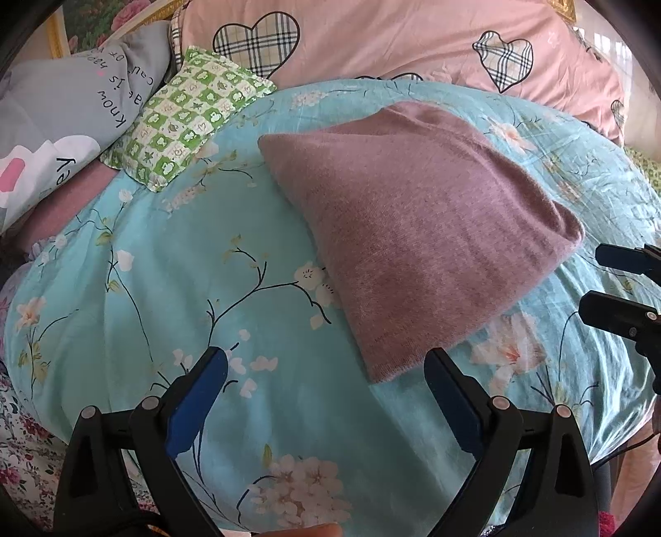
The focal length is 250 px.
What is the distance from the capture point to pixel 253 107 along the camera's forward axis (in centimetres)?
49.7

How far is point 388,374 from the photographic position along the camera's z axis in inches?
5.93

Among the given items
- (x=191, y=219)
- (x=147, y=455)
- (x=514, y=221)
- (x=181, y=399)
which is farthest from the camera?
(x=191, y=219)

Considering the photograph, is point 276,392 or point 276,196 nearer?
point 276,392

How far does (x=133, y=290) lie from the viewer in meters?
0.234

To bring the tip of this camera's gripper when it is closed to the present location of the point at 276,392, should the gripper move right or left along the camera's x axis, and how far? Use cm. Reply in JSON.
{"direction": "left", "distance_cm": 3.6}

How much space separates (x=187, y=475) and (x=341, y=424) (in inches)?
5.28

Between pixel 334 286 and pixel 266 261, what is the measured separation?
0.086 metres

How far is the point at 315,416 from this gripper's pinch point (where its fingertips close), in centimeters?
7.0

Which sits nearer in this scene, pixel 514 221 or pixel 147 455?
pixel 147 455

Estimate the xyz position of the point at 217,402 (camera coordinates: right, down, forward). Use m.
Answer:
(-0.084, 0.096, 0.167)

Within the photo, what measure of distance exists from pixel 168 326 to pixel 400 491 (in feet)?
0.787

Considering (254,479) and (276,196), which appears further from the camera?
(276,196)

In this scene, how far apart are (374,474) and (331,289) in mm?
153

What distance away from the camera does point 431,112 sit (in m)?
0.305

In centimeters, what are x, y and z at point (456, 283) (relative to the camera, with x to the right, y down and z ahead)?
(9.4, 0.4, 16.7)

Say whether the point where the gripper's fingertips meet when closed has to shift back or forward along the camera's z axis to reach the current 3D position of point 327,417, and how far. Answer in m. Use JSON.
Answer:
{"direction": "forward", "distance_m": 0.028}

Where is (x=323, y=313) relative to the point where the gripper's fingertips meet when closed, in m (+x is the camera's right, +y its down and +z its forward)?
(-0.002, -0.006, 0.075)

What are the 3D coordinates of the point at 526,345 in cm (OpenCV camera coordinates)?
(16.9, 5.7, 16.1)

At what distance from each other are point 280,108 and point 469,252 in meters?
0.501

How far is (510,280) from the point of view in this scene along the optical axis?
16.3 centimetres

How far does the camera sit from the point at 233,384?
17.6 cm

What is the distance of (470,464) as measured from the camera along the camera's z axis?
12.2 centimetres

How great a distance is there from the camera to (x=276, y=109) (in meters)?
0.467

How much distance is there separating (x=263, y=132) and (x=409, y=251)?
399 millimetres

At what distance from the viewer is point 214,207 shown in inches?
12.73

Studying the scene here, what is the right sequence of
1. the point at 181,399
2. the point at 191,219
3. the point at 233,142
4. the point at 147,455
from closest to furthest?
the point at 147,455, the point at 181,399, the point at 191,219, the point at 233,142
